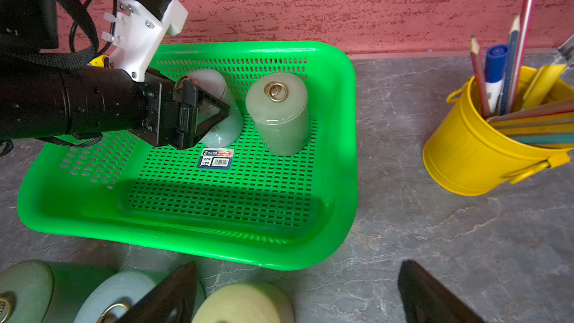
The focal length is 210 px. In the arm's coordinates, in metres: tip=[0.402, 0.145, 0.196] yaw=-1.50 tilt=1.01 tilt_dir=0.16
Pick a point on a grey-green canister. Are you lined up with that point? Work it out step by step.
Grey-green canister: pixel (278, 115)
Where the gripper would land, going straight down: (315, 285)
Gap right in the picture ≈ -0.032 m
Gap up in the picture ≈ 0.161 m
Picture right, in the arm's axes = (cos(yaw), sin(yaw)) = (cos(-1.50), sin(-1.50)) = (0.071, -0.997)
Picture up, in the arm's axes = (-sin(yaw), cos(yaw)) = (0.997, 0.071)
Move = gap right × picture right + gap up × picture up = -0.032 × (0.071, -0.997) + 0.161 × (0.997, 0.071) = (0.158, 0.043) m
Goal = tip + move = (0.402, 0.145) + (0.158, 0.043) = (0.560, 0.188) m
Distance to move = √(0.158² + 0.043²) = 0.164 m
Lined up (within 0.02 m)? 0.164 ≥ 0.02, so no
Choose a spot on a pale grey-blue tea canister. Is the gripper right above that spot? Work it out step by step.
Pale grey-blue tea canister: pixel (224, 130)
Where the gripper would land, going straight down: (315, 285)
Gap right in the picture ≈ -0.123 m
Gap up in the picture ≈ 0.181 m
Picture right, in the arm's axes = (cos(yaw), sin(yaw)) = (cos(-1.50), sin(-1.50)) = (0.071, -0.997)
Picture up, in the arm's axes = (-sin(yaw), cos(yaw)) = (0.997, 0.071)
Move = gap right × picture right + gap up × picture up = -0.123 × (0.071, -0.997) + 0.181 × (0.997, 0.071) = (0.172, 0.135) m
Goal = tip + move = (0.402, 0.145) + (0.172, 0.135) = (0.574, 0.280) m
Distance to move = √(0.172² + 0.135²) = 0.219 m
Lined up (within 0.02 m)? 0.219 ≥ 0.02, so no
